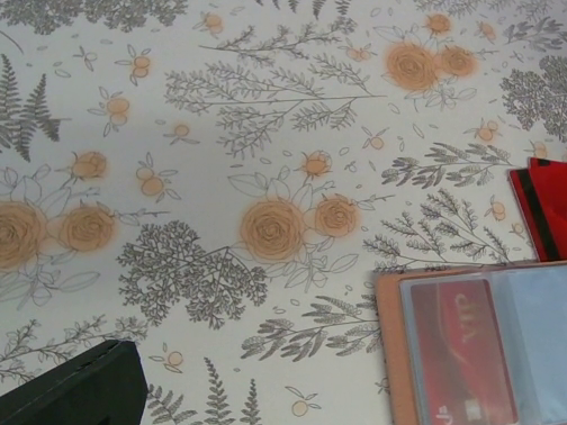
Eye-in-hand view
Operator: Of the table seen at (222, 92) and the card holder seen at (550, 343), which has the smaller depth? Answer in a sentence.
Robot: The card holder sits closer.
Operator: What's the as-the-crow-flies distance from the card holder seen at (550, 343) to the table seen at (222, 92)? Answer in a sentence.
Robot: They're about 27.2 cm apart.
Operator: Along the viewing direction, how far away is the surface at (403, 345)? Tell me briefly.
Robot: 28.3 cm, roughly.
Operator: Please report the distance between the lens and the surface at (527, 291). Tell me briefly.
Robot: About 29.8 cm.
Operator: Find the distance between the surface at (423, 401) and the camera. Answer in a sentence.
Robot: It's about 27.1 cm away.
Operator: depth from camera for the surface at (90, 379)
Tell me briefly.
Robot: Somewhere near 8.6 cm.
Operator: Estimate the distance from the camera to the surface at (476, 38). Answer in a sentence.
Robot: That's 38.4 cm.
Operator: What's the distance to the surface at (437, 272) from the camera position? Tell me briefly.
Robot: 30.4 cm, roughly.
